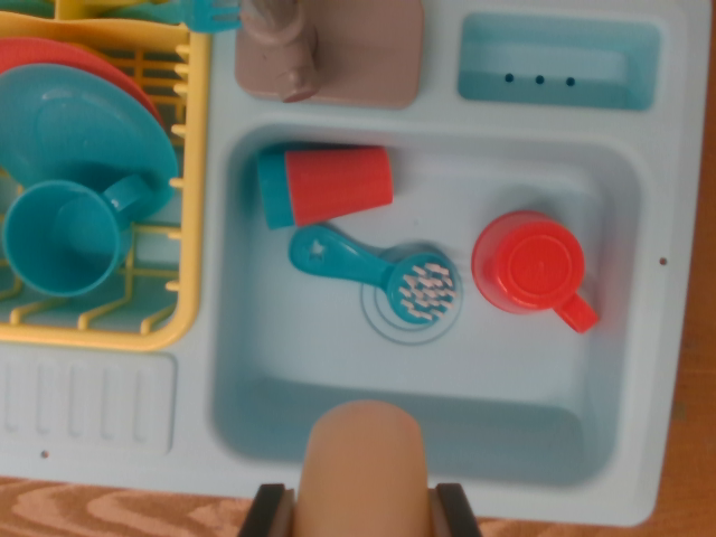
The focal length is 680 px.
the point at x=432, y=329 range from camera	15.5 inches
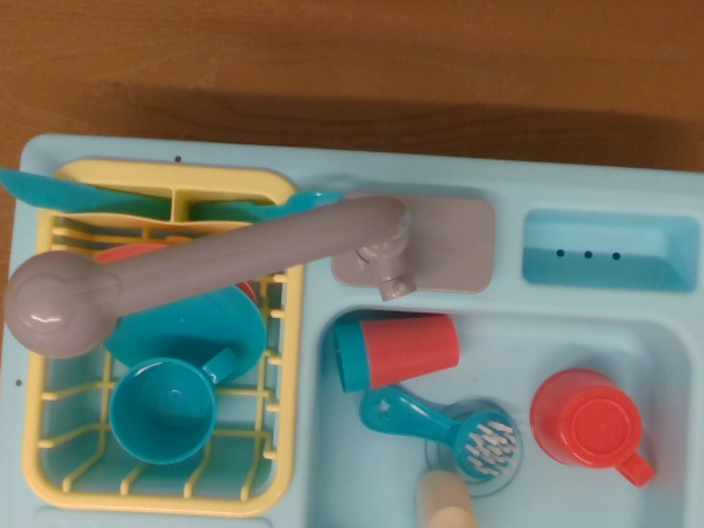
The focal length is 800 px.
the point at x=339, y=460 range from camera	18.9 inches
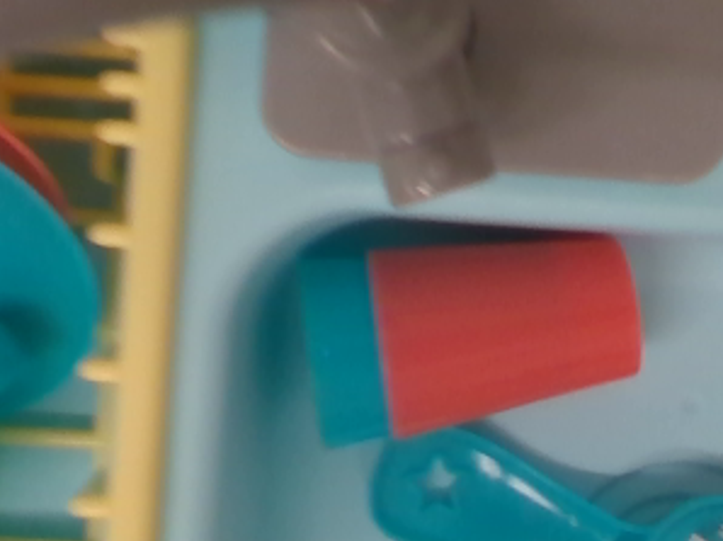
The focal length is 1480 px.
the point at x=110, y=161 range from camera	12.4 inches
